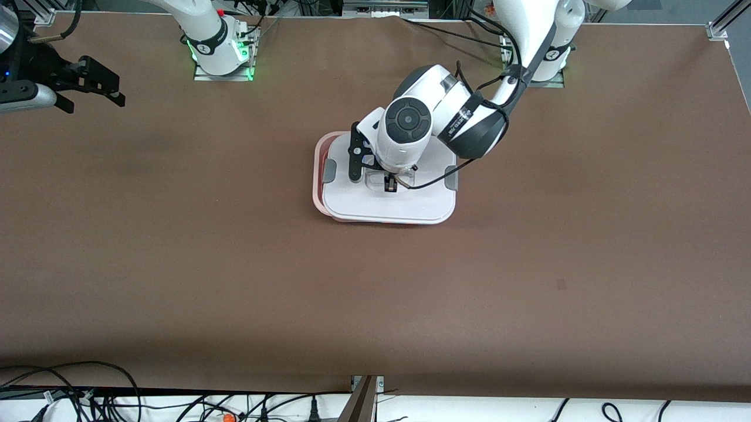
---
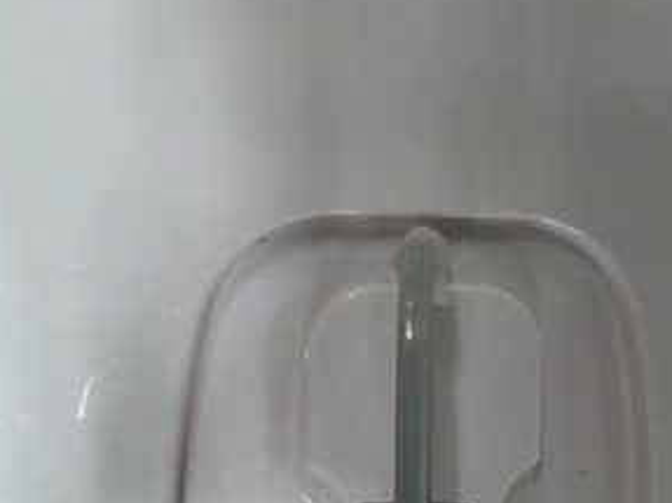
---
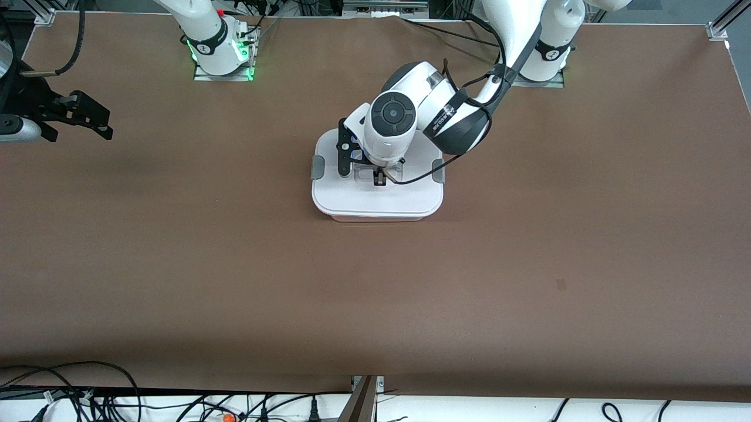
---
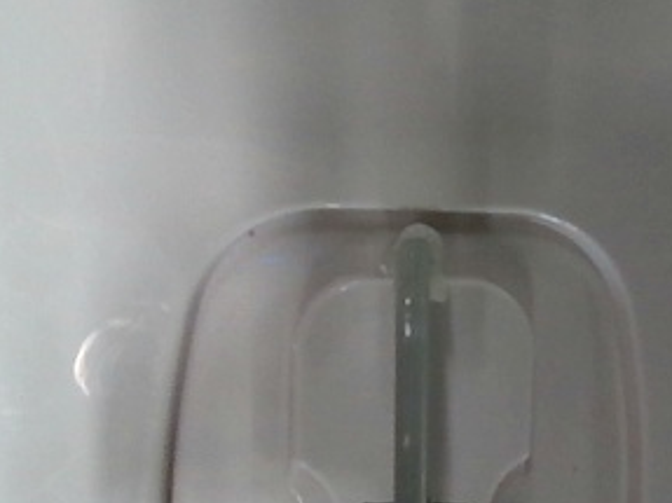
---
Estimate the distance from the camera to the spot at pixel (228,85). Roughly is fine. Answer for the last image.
About 19 cm.
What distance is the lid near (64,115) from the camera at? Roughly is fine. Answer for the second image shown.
About 19 cm.
